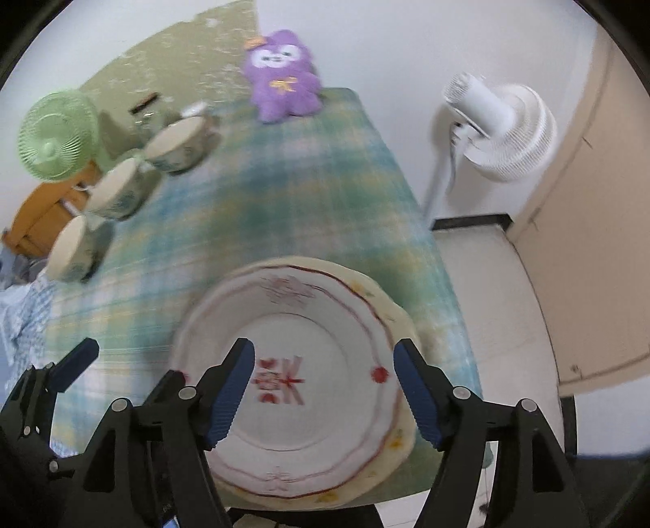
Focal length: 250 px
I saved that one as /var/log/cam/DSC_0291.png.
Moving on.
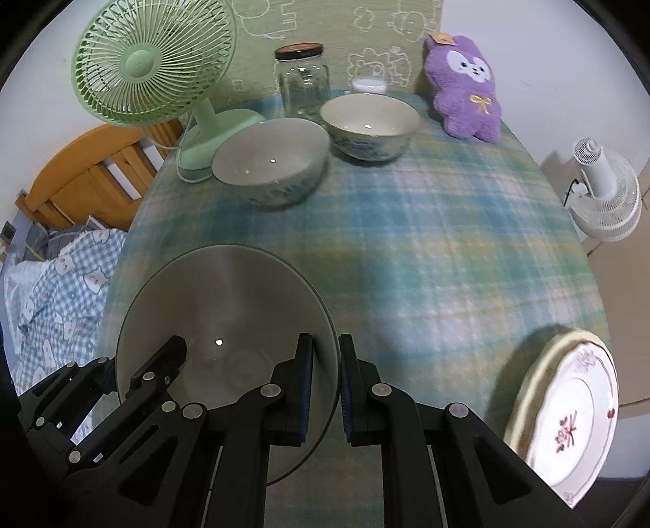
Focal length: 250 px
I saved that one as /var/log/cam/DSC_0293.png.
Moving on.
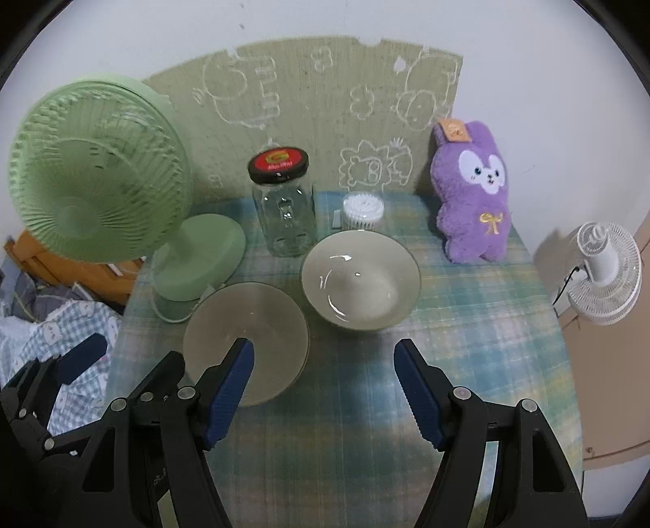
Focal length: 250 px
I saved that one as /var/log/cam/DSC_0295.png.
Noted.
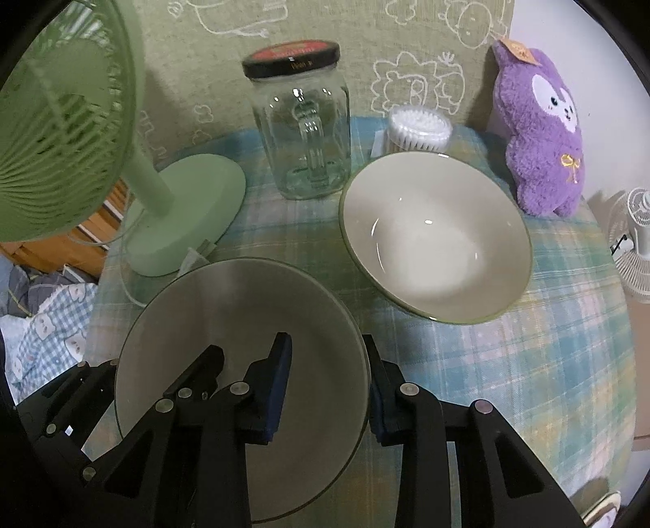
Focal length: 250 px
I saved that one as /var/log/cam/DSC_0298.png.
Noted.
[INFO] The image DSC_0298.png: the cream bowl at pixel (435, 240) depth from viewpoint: 172 mm
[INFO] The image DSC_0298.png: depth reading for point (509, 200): 131 mm
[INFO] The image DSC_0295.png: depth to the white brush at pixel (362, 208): 308 mm
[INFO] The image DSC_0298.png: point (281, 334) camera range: 114 mm
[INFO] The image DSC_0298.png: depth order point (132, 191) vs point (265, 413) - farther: Point (132, 191)
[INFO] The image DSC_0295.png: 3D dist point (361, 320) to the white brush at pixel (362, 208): 140 mm
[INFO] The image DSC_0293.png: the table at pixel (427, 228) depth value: 252 mm
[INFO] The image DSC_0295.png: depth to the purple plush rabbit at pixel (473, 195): 284 mm
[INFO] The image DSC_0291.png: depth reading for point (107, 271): 290 mm
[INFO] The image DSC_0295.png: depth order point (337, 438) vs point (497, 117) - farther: Point (497, 117)
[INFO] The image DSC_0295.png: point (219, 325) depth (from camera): 244 mm
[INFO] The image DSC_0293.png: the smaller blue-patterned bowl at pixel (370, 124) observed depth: 292 mm
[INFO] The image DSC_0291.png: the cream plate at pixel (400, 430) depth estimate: 142 mm
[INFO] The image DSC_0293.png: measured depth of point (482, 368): 183 mm
